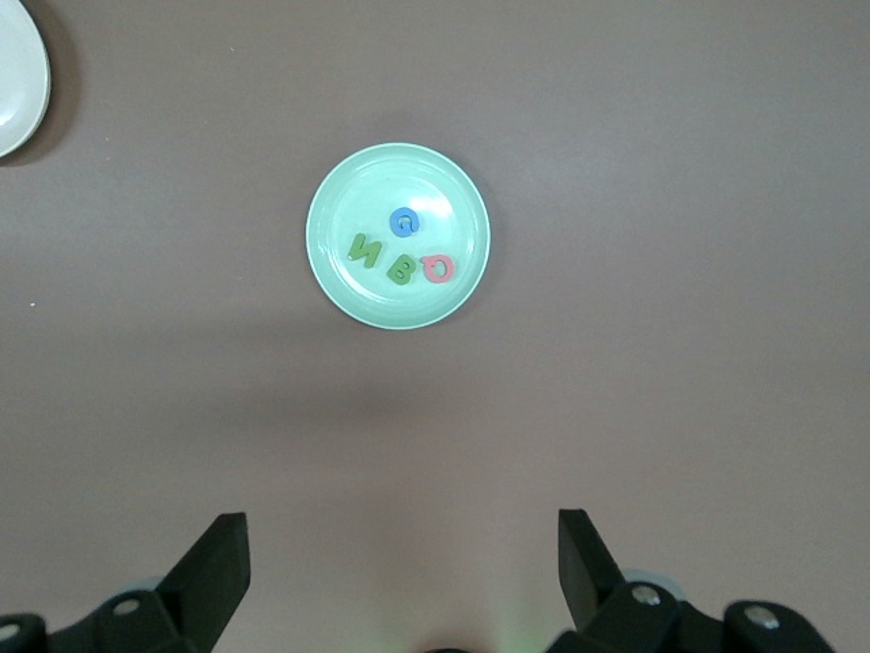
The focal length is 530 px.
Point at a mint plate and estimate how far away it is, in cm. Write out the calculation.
Location: (352, 203)
Edges: (398, 143), (398, 329)
Size in the image = 329 - 143 = 186 px
True size ≈ 19.9 cm
Depth = focal length * true size / size in the image = 530 * 19.9 / 186 = 56.7 cm
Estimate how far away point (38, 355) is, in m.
0.622
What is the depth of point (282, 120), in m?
0.570
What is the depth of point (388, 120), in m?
0.568
